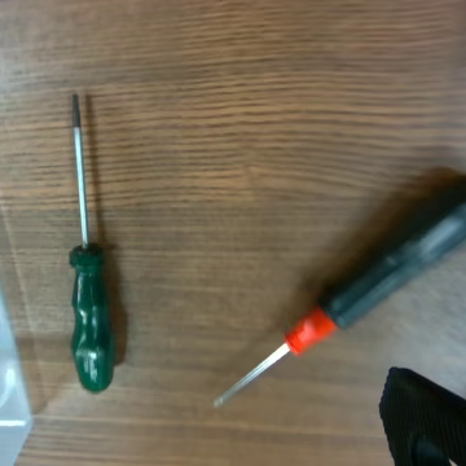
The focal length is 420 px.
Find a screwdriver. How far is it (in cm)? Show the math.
Location: (93, 341)
Endpoints: (76, 94), (95, 392)
Size in the image = sqrt((95 - 76)**2 + (392 - 94)**2) = 299 px
Actual size ~ 13.6 cm
Depth = focal length * actual size / size in the image = 420 * 13.6 / 299 = 19.1 cm
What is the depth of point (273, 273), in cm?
18.7
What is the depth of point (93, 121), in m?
0.176
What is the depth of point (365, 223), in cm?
17.4
